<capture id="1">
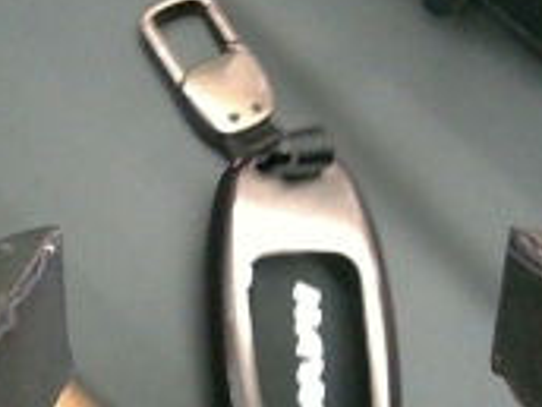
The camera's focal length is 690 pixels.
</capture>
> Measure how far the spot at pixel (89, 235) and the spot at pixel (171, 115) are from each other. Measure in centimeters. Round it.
4
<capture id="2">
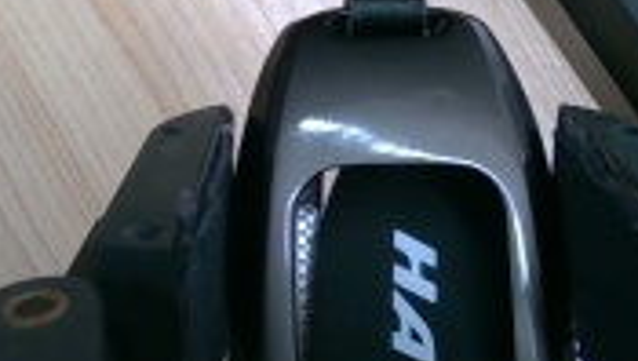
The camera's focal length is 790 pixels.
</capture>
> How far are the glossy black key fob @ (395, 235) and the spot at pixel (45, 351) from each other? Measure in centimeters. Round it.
4
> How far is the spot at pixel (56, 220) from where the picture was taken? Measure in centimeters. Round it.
21
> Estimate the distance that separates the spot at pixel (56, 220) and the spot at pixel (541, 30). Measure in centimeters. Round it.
14
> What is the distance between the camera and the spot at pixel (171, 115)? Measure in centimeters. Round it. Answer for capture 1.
18
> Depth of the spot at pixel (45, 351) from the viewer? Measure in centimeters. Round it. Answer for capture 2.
6
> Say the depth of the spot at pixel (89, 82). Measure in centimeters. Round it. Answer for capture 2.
21
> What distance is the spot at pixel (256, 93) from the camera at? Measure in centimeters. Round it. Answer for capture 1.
18
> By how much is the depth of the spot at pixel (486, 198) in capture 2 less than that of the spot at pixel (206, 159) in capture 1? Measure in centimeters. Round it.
8
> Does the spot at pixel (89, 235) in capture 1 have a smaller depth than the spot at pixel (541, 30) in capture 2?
Yep
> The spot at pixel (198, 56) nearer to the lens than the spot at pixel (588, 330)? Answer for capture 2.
Nope
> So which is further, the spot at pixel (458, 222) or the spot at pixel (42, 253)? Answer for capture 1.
spot at pixel (458, 222)
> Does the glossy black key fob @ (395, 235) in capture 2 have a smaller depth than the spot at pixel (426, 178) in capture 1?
Yep
